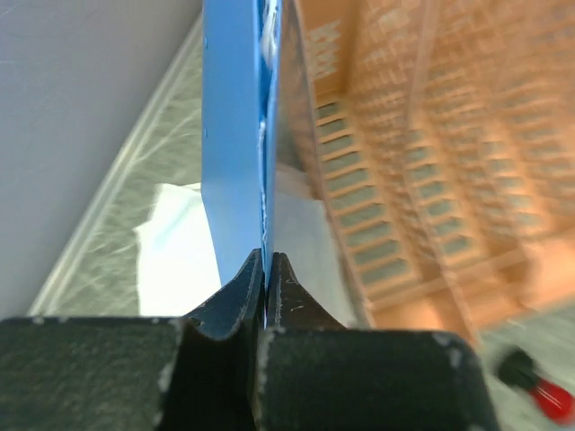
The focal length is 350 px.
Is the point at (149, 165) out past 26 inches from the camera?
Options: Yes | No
No
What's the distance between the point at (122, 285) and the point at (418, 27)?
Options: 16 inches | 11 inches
16 inches
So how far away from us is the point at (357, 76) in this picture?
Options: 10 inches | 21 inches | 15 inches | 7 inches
15 inches
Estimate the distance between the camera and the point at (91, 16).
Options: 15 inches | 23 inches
15 inches
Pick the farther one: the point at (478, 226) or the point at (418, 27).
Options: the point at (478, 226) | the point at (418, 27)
the point at (478, 226)
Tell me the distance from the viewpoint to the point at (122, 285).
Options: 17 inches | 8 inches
17 inches
